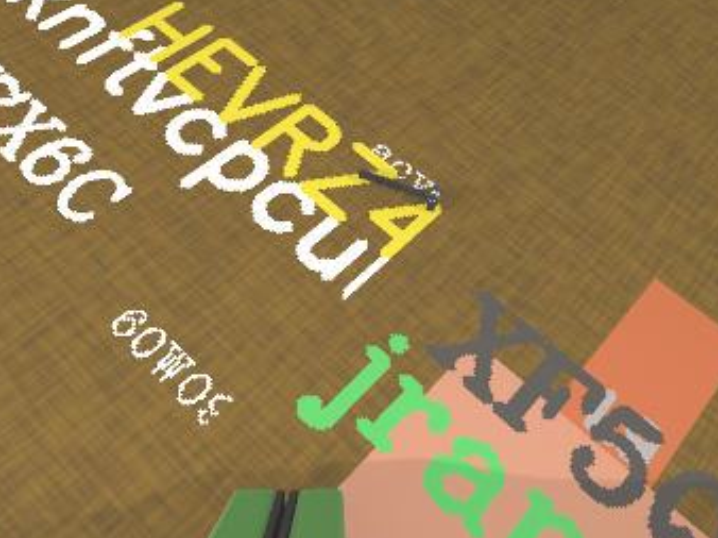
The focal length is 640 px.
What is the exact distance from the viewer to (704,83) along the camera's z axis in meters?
0.212

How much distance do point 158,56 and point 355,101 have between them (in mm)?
62

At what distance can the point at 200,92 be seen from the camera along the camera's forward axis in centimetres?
19.5

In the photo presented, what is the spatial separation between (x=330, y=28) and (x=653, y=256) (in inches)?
4.86

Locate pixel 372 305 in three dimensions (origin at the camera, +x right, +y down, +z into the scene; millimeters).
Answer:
(4, 9, 164)

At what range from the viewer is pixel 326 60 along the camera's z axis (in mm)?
205

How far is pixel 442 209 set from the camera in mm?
180

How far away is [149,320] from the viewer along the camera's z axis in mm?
158

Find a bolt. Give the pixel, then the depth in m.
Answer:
(404, 188), 0.177 m

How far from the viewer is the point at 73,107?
0.189 m

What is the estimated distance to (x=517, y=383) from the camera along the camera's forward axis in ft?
0.510

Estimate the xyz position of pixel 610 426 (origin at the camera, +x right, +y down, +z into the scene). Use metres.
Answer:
(0.061, 0.038, 0.151)

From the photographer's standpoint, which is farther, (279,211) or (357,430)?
(279,211)

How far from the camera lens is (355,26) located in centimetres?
21.4

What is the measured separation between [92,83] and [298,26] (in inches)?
2.59

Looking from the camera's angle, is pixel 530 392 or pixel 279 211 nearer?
pixel 530 392

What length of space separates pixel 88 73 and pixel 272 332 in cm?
10.1
